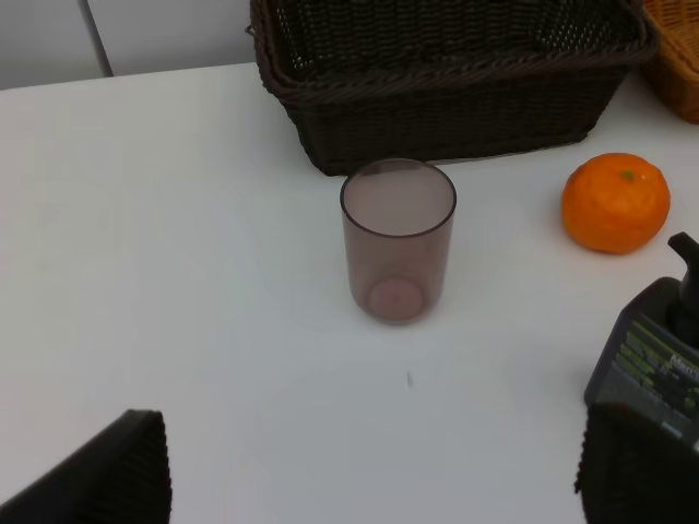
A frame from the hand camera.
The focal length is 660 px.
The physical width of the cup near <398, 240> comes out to 6.4 centimeters.
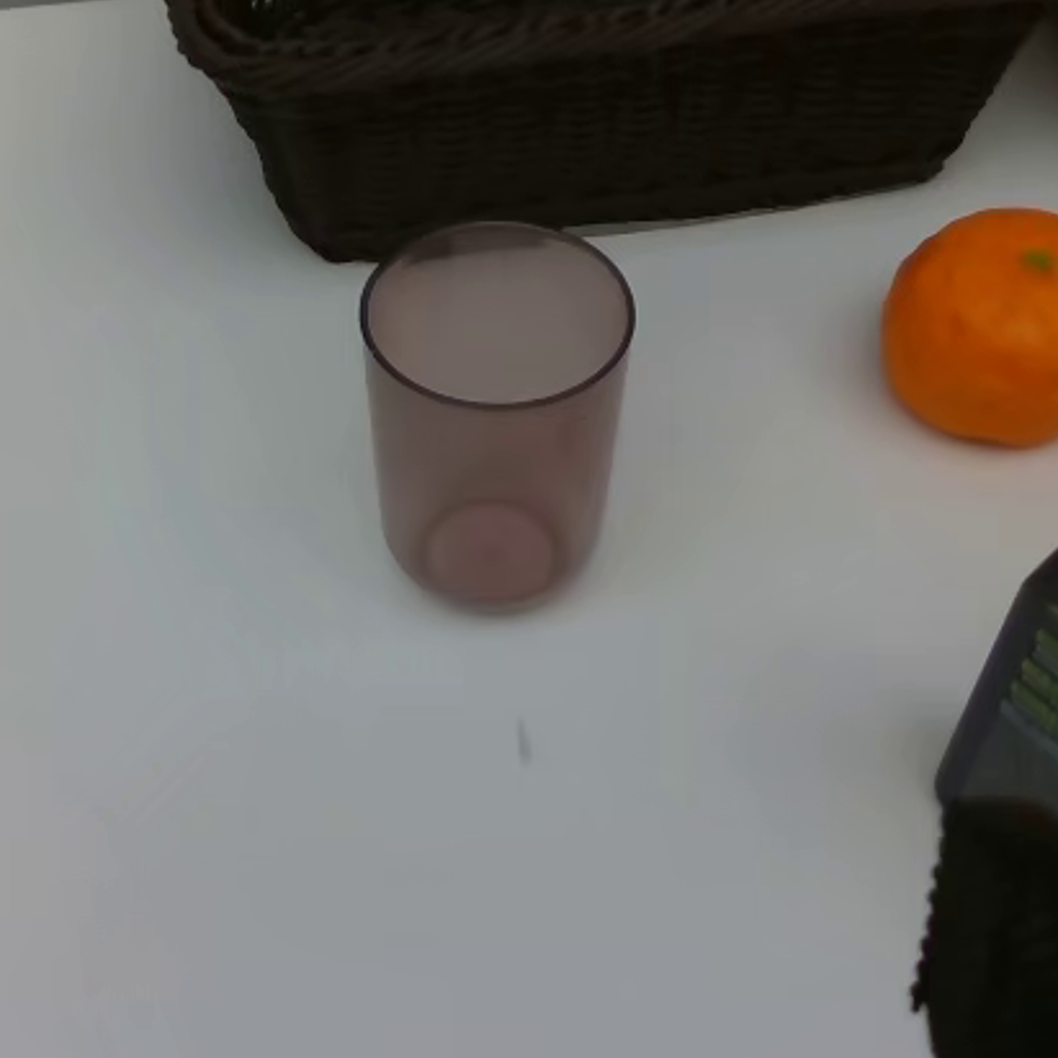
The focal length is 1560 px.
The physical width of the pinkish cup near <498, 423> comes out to 6.4 centimeters.
